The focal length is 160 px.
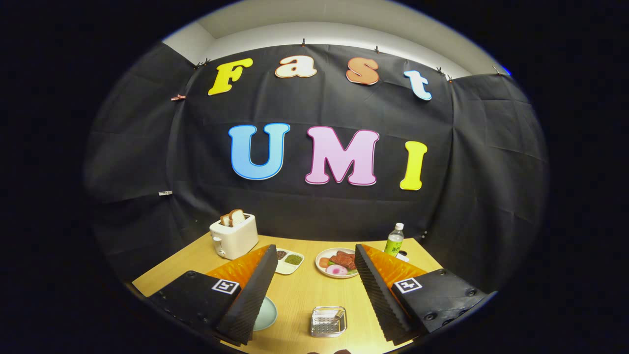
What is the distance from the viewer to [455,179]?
70.5 centimetres

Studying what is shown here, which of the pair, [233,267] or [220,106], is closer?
[233,267]

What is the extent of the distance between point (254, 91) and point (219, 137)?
0.346m

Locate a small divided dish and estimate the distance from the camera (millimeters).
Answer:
(289, 261), 550 millimeters

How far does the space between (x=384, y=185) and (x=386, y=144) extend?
0.238 metres

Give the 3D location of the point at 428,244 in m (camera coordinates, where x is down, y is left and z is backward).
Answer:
(0.466, -0.735, -0.823)

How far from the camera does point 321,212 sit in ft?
2.594

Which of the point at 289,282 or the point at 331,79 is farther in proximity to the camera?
the point at 331,79

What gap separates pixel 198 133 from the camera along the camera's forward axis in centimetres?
71.6

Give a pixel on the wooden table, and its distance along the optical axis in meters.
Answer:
(300, 294), 0.375 meters

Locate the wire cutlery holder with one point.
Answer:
(328, 321)

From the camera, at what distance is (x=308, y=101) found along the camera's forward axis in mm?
697

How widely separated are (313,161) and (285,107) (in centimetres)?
34.2

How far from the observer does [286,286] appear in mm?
410

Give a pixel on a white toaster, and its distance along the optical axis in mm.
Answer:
(234, 237), 512 mm

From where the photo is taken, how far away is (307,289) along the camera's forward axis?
402 mm

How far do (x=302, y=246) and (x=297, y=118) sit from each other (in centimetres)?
70.3

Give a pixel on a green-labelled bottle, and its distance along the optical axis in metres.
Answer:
[394, 240], 0.497 metres

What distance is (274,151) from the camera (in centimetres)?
73.7

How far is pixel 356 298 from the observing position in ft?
1.157

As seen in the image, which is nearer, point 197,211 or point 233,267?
point 233,267

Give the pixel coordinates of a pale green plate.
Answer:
[267, 314]

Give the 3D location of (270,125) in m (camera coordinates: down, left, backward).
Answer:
(-0.324, 0.236, -0.715)
